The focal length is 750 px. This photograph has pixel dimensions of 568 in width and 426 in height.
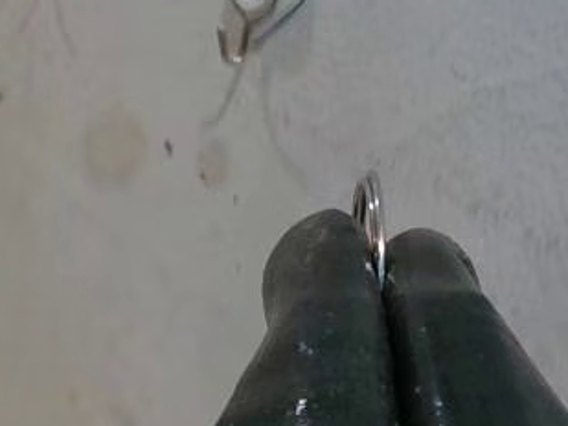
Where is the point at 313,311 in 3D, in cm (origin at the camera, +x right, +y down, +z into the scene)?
(0.3, 0.9, 7.1)

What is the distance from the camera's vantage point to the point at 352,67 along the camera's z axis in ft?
0.926

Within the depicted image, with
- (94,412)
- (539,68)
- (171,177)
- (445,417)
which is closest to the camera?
(445,417)

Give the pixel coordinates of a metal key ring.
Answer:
(368,215)

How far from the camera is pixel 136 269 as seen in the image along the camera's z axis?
1.396 feet

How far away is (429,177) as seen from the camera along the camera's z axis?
0.258 m

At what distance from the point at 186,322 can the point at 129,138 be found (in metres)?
0.108

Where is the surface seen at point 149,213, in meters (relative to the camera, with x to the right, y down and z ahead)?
(-0.072, 0.001, 0.409)

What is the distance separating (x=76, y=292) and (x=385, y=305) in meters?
0.443

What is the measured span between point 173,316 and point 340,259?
1.071 ft

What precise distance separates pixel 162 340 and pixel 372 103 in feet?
0.652

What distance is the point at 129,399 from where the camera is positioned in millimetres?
448

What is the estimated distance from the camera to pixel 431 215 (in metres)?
0.258

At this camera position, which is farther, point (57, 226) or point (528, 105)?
point (57, 226)

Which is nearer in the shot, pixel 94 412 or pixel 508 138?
pixel 508 138

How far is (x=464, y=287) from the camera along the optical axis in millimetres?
79

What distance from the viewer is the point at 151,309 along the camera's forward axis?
1.370ft

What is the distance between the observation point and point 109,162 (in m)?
0.443
